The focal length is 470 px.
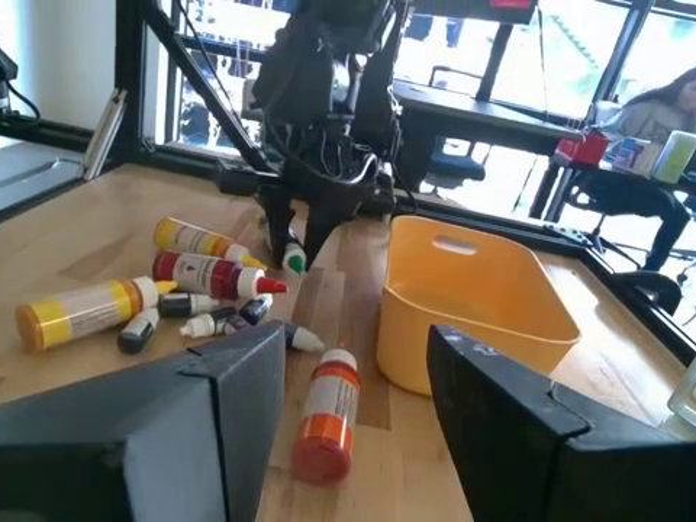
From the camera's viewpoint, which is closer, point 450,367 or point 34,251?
point 450,367

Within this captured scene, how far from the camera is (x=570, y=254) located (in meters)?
0.753

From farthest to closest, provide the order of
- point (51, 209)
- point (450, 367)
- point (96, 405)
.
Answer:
point (51, 209)
point (450, 367)
point (96, 405)

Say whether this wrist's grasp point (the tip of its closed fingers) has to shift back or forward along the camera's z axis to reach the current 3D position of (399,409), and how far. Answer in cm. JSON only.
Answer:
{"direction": "forward", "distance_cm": 23.8}

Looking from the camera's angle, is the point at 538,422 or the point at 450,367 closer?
the point at 538,422

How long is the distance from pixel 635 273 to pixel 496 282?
0.894ft

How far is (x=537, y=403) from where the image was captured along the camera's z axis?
0.069m

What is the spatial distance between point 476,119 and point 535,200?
77.66 inches

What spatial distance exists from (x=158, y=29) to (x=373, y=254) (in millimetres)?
427

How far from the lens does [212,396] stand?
6.4cm

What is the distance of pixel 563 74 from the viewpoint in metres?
3.342

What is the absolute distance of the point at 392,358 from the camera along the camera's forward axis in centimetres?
35.3

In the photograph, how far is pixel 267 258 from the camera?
0.521 m

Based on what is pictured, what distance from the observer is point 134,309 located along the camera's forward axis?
0.350 metres

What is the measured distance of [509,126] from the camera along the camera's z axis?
42.79 inches

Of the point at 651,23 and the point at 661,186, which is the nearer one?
the point at 661,186

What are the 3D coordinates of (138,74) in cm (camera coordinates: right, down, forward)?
(-29.8, -26.5, 64.9)

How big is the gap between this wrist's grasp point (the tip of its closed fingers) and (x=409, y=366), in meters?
0.246

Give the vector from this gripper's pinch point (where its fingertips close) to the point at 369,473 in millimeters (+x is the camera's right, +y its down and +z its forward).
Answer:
(9, 111, 179)

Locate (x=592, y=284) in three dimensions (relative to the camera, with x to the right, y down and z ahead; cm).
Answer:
(33.4, 3.3, 66.7)

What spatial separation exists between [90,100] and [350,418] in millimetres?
2985

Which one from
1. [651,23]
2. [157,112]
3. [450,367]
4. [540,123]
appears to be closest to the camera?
[450,367]

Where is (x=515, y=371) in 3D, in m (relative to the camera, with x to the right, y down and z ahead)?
(0.028, 0.019, 0.081)

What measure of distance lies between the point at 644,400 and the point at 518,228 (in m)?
0.394

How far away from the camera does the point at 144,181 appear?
65.3cm

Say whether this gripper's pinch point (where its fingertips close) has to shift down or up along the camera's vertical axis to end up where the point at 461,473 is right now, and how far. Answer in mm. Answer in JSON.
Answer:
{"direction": "down", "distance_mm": 21}

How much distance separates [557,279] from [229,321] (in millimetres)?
478
